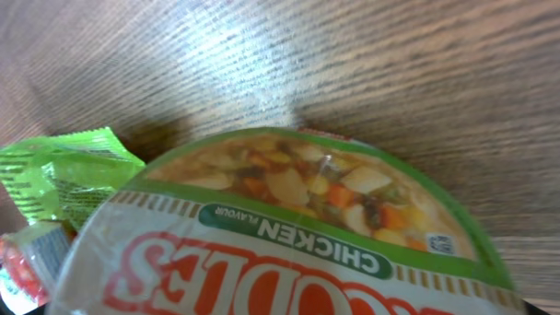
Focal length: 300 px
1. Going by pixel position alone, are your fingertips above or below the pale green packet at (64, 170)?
below
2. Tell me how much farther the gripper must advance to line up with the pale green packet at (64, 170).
6.5 cm
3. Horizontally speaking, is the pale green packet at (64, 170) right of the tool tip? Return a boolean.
false
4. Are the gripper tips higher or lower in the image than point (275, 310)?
higher
